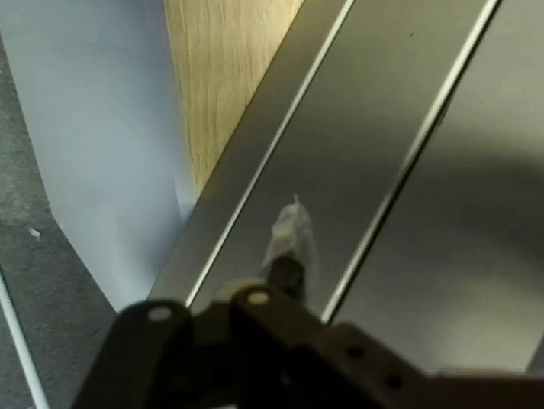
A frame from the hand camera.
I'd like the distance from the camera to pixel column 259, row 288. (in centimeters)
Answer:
Looks like 12 centimeters.
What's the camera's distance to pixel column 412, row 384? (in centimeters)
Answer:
The depth is 8 centimeters.
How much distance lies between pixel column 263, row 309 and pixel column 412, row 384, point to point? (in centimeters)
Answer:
Somewhere around 4 centimeters.
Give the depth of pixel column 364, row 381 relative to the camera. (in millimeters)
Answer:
The depth is 84 millimeters.
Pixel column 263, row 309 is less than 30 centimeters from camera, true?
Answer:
Yes
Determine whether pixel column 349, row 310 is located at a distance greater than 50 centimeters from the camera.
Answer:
No
